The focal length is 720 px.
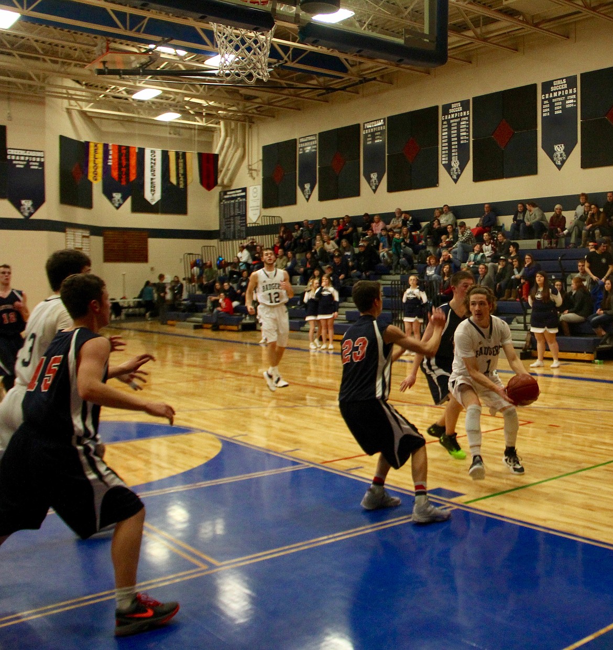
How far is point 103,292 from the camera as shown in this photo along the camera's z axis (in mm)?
3150

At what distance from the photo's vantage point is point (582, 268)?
1389 centimetres

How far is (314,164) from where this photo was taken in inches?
930

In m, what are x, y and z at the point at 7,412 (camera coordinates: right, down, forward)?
(-1.61, 0.47, 3.87)

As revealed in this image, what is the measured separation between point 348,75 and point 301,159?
466cm

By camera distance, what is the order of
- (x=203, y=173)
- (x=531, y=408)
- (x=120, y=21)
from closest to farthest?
(x=531, y=408) → (x=120, y=21) → (x=203, y=173)

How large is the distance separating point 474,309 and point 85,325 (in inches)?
118

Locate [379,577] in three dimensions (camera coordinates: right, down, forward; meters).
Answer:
(0.36, 1.25, 3.55)

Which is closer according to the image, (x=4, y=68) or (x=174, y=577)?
(x=174, y=577)

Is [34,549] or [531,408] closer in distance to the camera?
[34,549]

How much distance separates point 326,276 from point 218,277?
941 cm

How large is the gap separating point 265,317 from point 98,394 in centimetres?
697

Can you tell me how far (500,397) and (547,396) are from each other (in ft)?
13.7

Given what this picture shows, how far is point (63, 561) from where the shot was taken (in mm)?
3846

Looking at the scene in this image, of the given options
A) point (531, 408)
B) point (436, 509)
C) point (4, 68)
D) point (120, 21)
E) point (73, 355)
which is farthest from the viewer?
point (4, 68)

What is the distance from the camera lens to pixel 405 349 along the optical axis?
14.4ft

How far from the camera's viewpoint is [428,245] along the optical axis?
18609 millimetres

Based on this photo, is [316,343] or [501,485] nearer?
[501,485]

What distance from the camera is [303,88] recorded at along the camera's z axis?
1742 centimetres

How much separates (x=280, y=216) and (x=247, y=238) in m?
2.00

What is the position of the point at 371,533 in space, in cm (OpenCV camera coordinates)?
(38, 122, 419)

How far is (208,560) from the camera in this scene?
12.5 feet

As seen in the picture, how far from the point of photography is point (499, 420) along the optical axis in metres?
7.61
